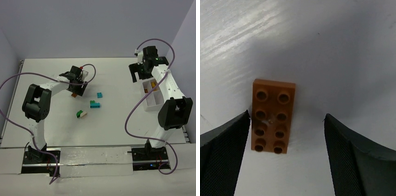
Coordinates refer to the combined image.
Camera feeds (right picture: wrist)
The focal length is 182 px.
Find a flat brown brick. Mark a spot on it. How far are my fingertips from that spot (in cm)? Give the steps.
Where the fingertips would meet: pixel (285, 116), depth ~ 14.9 cm
Flat brown brick: pixel (273, 116), depth ~ 14.5 cm
Forward = object depth - fingertip depth = 14.5 - 14.9 = -0.4 cm
Right of the fingertips ~ -1.0 cm
Down from the fingertips ~ 0.0 cm
Distance = sqrt(forward**2 + right**2 + down**2) = sqrt((-0.4)**2 + (-1.0)**2 + 0.0**2) = 1.1 cm
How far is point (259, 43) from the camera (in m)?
0.128
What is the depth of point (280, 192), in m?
0.193
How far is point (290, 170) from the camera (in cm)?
17.9
